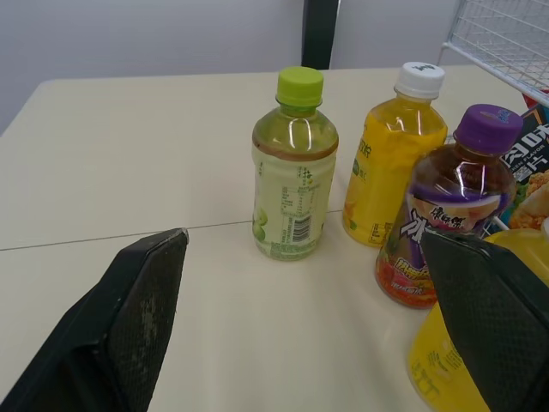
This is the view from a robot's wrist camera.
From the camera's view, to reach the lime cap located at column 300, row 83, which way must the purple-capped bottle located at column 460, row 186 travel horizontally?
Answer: left
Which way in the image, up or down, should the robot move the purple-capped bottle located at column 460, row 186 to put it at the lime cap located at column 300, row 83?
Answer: up
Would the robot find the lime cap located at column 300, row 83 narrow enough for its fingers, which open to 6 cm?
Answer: Yes.
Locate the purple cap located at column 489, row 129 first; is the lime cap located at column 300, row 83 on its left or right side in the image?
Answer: left
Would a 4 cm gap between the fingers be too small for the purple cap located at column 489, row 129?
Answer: No.
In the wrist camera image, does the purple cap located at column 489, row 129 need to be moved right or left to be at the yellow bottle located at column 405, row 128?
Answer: left
